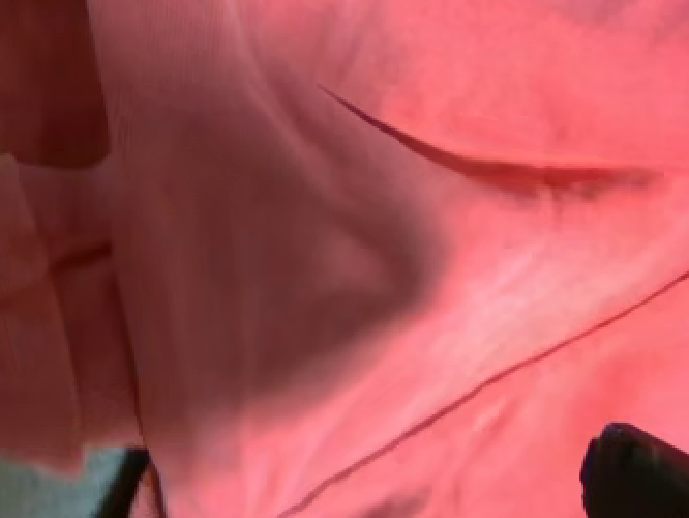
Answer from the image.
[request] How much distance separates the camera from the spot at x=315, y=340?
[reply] roughly 137 mm
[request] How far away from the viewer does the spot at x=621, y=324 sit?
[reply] roughly 185 mm
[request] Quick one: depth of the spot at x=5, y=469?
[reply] roughly 134 mm
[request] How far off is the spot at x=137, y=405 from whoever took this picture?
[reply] roughly 134 mm
